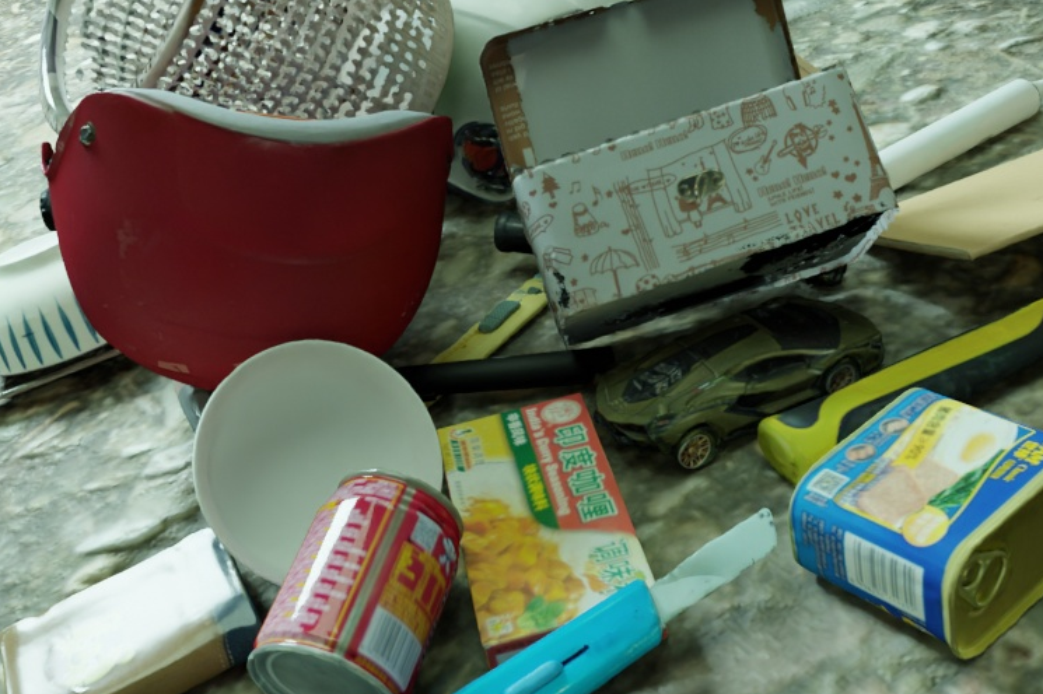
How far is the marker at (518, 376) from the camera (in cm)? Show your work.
Opposite edges: (409, 383), (615, 364)
Real size across the line of sight ≈ 11.2 cm
Apparent size = sqrt((615 - 409)^2 + (383 - 364)^2) = 207 px
Focal length ≈ 1280 px
Distance = focal length * real size / apparent size = 1280 * 11.2 / 207 = 69.3 cm
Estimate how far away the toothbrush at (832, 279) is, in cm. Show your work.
Opposite edges: (494, 228), (839, 285)
Real size across the line of sight ≈ 20.9 cm
Apparent size = sqrt((839 - 494)^2 + (285 - 228)^2) = 350 px
Distance = focal length * real size / apparent size = 1280 * 20.9 / 350 = 76.4 cm
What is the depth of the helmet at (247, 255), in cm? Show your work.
Opposite edges: (51, 227), (442, 227)
Real size across the line of sight ≈ 21.0 cm
Apparent size = 442 - 51 = 391 px
Distance = focal length * real size / apparent size = 1280 * 21.0 / 391 = 68.7 cm
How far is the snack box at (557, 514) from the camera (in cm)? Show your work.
Opposite edges: (487, 415), (566, 622)
Real size across the line of sight ≈ 10.2 cm
Apparent size = sqrt((566 - 487)^2 + (622 - 415)^2) = 222 px
Distance = focal length * real size / apparent size = 1280 * 10.2 / 222 = 58.8 cm
